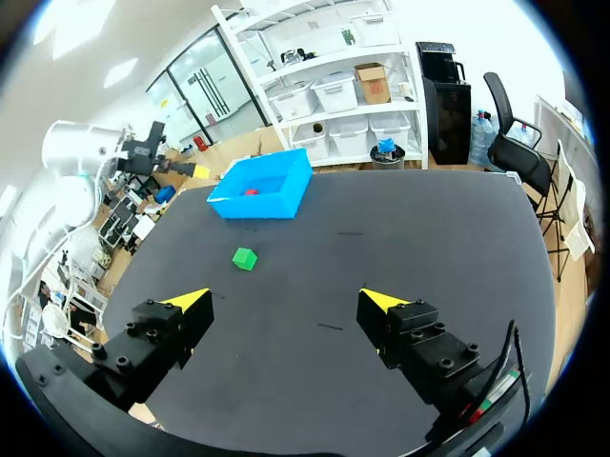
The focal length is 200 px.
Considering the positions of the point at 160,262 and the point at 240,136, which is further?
the point at 240,136

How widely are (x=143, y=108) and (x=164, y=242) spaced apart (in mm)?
5062

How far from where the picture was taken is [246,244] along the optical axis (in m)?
0.419

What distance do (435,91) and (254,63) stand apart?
277.8cm

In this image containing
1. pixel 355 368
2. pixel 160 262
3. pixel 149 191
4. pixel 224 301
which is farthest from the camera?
pixel 149 191

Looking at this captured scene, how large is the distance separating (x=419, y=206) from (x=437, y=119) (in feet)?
4.318

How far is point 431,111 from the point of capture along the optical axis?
44.00 inches

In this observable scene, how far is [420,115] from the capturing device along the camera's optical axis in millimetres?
1002

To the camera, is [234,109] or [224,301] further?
[234,109]

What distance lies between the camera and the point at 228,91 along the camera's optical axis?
10.113 ft

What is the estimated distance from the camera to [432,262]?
242 millimetres

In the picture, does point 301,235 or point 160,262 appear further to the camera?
point 160,262

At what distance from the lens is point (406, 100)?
1.013 m

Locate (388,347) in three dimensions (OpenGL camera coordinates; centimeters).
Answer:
(4.2, -5.6, -7.0)

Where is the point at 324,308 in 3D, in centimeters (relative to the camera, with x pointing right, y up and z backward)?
(4.4, -12.4, -26.8)

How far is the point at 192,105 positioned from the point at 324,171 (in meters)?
3.633

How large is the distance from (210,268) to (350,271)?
297 millimetres

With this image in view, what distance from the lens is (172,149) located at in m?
3.042

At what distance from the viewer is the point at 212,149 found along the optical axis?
373.6cm

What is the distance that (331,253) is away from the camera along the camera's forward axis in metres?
0.327

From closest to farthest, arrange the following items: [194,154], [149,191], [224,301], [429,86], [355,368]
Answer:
[355,368], [224,301], [429,86], [149,191], [194,154]

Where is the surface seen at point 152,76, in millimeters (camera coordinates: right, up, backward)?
(-3213, 3339, -2815)

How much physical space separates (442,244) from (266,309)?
0.981ft
